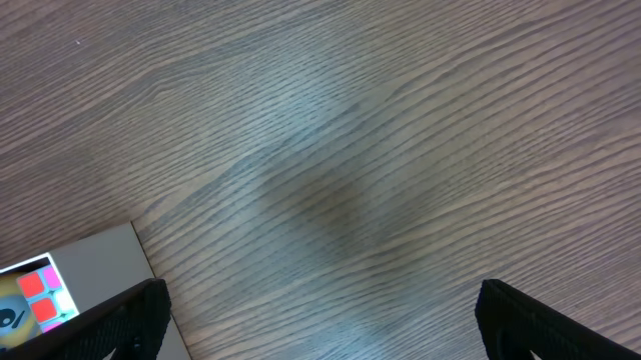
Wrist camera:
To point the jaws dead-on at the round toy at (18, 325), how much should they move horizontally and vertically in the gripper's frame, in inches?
9.2 in to the left, 5.4 in down

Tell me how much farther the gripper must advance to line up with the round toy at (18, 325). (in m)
0.108 m

